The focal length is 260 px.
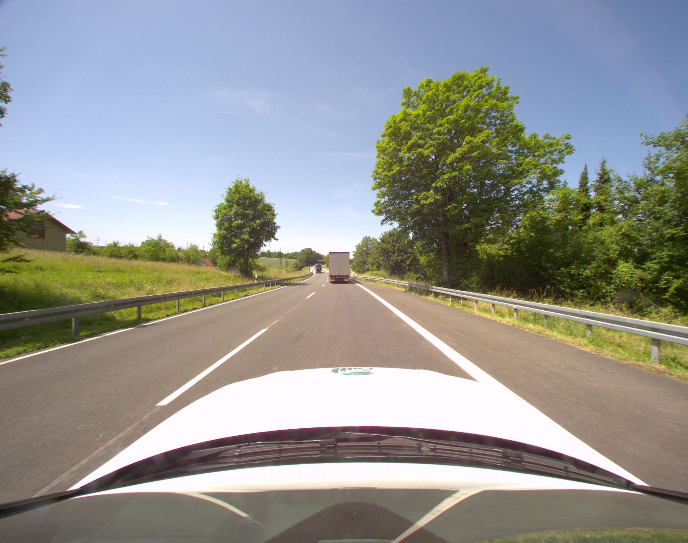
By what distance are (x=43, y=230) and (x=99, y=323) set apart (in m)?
4.34

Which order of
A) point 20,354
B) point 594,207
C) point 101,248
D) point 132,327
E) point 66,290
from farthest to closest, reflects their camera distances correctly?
point 101,248
point 594,207
point 66,290
point 132,327
point 20,354

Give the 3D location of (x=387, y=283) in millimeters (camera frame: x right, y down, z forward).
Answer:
(4436, 1531, 29421)

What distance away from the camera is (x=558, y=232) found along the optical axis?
17.9 meters

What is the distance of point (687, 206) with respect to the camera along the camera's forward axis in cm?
840

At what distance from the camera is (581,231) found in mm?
17026

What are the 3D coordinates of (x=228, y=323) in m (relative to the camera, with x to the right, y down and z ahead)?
(-3.42, 1.51, 7.35)

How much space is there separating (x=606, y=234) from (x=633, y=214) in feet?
4.15

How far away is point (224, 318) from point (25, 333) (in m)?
4.65

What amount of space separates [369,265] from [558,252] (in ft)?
192

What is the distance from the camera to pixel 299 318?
802 cm

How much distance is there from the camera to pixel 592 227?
1586 cm

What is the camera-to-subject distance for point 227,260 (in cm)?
5426

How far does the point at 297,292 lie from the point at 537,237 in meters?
18.0

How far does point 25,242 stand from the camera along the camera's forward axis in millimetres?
8989

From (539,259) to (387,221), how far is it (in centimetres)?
1083

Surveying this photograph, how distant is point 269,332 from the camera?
245 inches

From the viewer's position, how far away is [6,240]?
9095mm

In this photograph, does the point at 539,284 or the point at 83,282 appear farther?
the point at 539,284

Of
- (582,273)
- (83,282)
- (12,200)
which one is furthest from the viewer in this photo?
(582,273)

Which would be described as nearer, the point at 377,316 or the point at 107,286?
the point at 377,316

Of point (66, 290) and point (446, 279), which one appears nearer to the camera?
point (66, 290)

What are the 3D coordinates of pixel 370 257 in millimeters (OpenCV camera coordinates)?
(6429, -3530, 74548)
